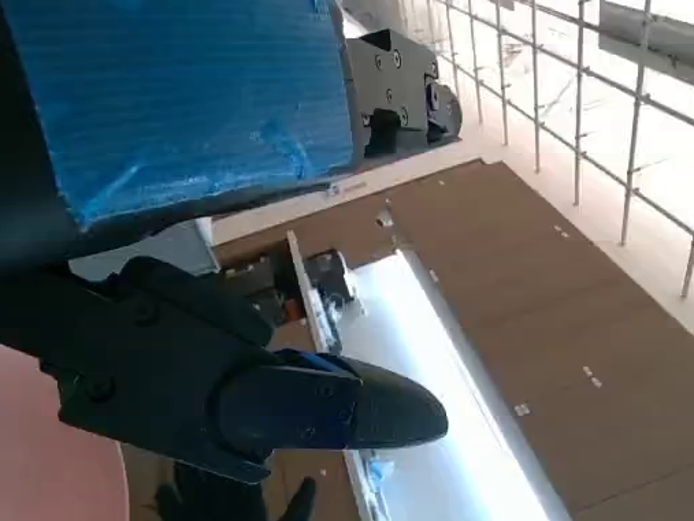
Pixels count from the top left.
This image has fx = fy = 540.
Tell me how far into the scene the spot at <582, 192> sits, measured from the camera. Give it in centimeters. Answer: 350.6
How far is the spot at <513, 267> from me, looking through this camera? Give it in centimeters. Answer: 290.9
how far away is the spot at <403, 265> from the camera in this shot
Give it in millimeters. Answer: 3321
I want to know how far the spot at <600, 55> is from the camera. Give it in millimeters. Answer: 3132
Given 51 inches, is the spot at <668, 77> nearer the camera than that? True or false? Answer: false
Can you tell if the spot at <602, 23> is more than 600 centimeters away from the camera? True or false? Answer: false
